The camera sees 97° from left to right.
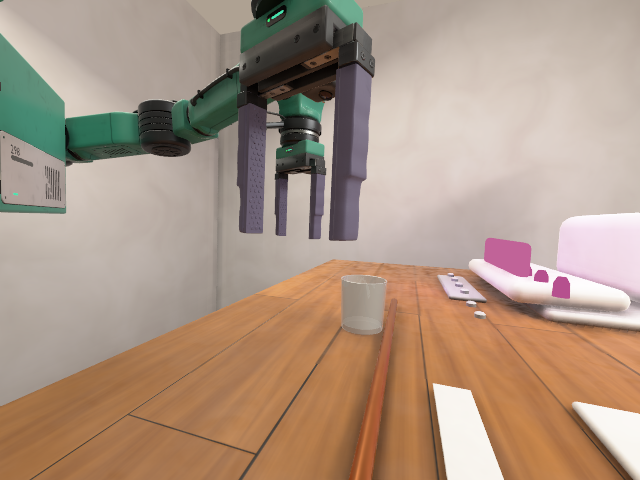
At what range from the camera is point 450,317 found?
60.4 cm

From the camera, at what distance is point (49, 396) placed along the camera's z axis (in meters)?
0.296

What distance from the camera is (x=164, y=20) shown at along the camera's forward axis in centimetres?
176.2

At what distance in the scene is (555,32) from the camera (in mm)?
1617

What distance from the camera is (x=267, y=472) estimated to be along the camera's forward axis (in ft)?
0.709

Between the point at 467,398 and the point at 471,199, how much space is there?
1.733 meters

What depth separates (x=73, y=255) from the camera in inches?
53.19

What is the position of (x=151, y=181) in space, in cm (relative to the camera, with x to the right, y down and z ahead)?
(-102.9, -35.7, 173.5)

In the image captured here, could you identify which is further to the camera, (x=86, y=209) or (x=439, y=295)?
(x=86, y=209)

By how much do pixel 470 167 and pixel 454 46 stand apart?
2.496 feet

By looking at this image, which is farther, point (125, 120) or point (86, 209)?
point (86, 209)

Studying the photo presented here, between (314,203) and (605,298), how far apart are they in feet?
2.112

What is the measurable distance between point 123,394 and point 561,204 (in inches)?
83.88

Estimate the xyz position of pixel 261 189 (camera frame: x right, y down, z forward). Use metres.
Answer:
(-0.047, -0.041, 0.231)

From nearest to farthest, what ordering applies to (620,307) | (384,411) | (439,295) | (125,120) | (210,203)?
(384,411)
(125,120)
(620,307)
(439,295)
(210,203)

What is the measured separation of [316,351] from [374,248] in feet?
5.278

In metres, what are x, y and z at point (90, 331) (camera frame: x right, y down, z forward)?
(-1.166, 0.465, 1.443)

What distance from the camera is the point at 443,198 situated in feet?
6.014

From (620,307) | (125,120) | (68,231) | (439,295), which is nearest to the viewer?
(125,120)

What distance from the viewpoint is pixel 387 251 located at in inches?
76.95

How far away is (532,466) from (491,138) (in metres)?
1.919

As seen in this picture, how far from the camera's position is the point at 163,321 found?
1.879 metres

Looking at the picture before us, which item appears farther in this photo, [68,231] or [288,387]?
[68,231]
